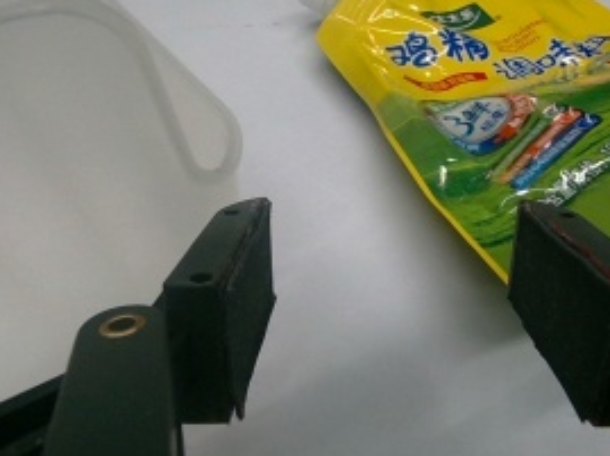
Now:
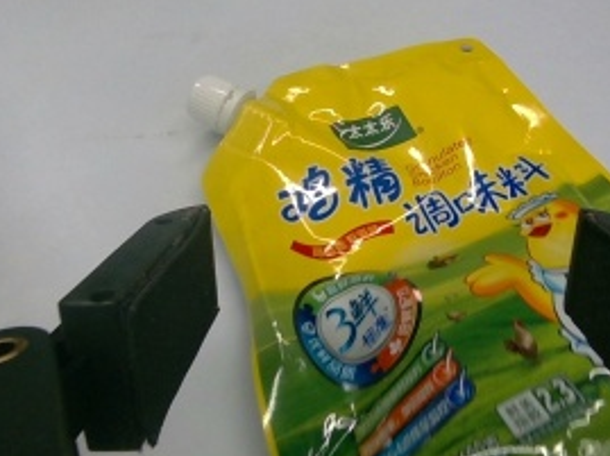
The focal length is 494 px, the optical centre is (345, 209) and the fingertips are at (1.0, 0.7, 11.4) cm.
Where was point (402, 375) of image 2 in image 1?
[528, 132]
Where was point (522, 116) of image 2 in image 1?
[586, 12]
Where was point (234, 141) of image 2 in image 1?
[343, 12]
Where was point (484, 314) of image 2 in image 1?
[593, 90]
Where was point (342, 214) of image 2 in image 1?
[441, 64]
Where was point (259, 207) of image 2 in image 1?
[372, 53]
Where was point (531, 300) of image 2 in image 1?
out of view
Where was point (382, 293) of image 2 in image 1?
[492, 99]
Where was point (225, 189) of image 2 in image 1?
[340, 41]
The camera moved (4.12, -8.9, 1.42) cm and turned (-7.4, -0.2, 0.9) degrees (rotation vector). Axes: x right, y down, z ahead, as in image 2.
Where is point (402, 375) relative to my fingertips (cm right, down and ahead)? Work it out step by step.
Same point in image 1: (528, 132)
Lens distortion: small
Corrected for the turn = (528, 132) rotated by (7.4, 0.2, -0.9) degrees = (534, 62)
Disparity in y = 62 − 375 = -313 px
Pixels from centre = 62 − 209 = -147 px
Depth = (focal length × move down − pixels from centre × move ahead) ÷ disparity = (494 × (-8.9) − (-147) × 1.42) ÷ (-313) = (-4396.6 − (-208.74)) ÷ (-313) = -4187.86 ÷ (-313) = 13.4 cm
Right of the camera = (x − centre x) × depth ÷ focal length = (402 − 345) × 13.4 ÷ 494 = 1.5 cm
Down from the camera = (y − centre y) × depth ÷ focal length = (375 − 209) × 13.4 ÷ 494 = 4.5 cm
Offset = (right, down, depth) − fingertips = (1.5, 4.5, 13.4) − (1.0, 0.7, 11.4) = (0.5, 3.8, 2.0) cm
Is that point where the fingertips would close? no
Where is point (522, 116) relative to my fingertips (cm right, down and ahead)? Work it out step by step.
Same point in image 1: (586, 12)
Lens distortion: small
Corrected for the turn = (586, 12) rotated by (7.4, 0.2, -0.9) degrees = (600, -71)
Disparity in y = -71 − 116 = -187 px
Pixels from centre = -71 − 209 = -280 px
Depth = (focal length × move down − pixels from centre × move ahead) ÷ disparity = (494 × (-8.9) − (-280) × 1.42) ÷ (-187) = (-4396.6 − (-397.6)) ÷ (-187) = -3999 ÷ (-187) = 21.4 cm
Right of the camera = (x − centre x) × depth ÷ focal length = (522 − 345) × 21.4 ÷ 494 = 7.7 cm
Down from the camera = (y − centre y) × depth ÷ focal length = (116 − 209) × 21.4 ÷ 494 = -4.0 cm
Offset = (right, down, depth) − fingertips = (7.7, -4.0, 21.4) − (1.0, 0.7, 11.4) = (6.7, -4.7, 10.0) cm
Is that point where the fingertips would close? no
